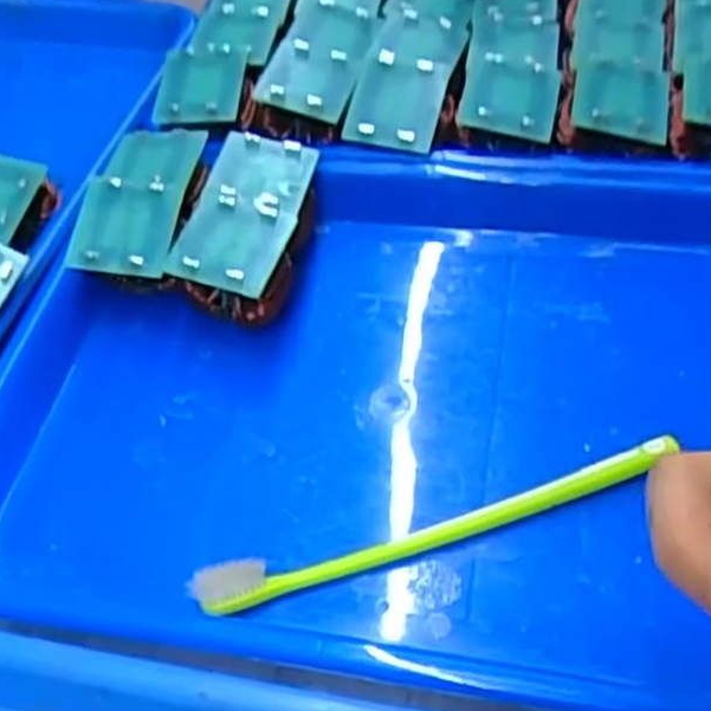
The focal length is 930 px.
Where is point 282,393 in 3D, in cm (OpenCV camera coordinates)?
(-3.2, 1.6, 40.7)

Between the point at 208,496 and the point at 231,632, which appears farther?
the point at 208,496

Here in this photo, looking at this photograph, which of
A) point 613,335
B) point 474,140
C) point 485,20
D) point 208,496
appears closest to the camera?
point 208,496

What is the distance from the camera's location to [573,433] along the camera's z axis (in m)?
0.377

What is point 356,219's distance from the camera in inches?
18.25

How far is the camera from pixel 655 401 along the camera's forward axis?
1.250 ft

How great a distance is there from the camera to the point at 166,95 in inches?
18.72

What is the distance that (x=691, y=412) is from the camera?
1.224 feet

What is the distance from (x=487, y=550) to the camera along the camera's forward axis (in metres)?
0.349

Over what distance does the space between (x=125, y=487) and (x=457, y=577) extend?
0.139m

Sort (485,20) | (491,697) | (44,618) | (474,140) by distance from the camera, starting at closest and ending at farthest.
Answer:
(491,697) → (44,618) → (474,140) → (485,20)

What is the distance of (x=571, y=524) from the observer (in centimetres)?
35.3

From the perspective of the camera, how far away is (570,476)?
1.173 feet

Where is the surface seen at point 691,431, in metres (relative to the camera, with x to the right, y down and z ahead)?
(0.132, 0.030, 0.365)

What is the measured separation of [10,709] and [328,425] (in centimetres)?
15.9

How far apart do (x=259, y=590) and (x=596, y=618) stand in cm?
12.0

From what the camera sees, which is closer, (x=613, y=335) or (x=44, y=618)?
(x=44, y=618)

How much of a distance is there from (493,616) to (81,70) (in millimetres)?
444

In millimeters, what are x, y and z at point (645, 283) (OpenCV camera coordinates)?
(135, -34, 432)

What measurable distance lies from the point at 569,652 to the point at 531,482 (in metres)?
0.069

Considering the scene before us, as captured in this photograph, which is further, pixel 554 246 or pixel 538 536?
pixel 554 246

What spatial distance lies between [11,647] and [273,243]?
0.627 ft

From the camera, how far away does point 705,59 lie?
17.72 inches
